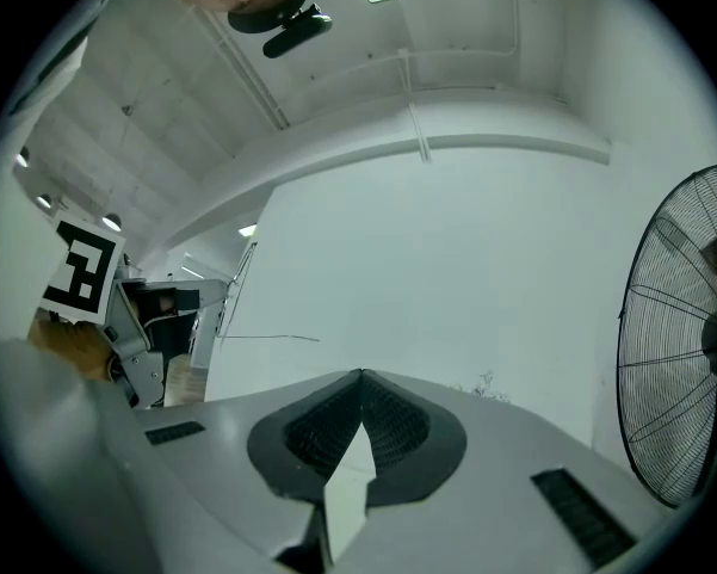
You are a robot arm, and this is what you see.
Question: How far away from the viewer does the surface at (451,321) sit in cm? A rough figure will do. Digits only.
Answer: 43

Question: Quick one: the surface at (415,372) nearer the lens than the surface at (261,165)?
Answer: yes

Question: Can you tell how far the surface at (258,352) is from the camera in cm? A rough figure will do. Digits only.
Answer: 61

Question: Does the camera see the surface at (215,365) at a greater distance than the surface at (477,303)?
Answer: yes

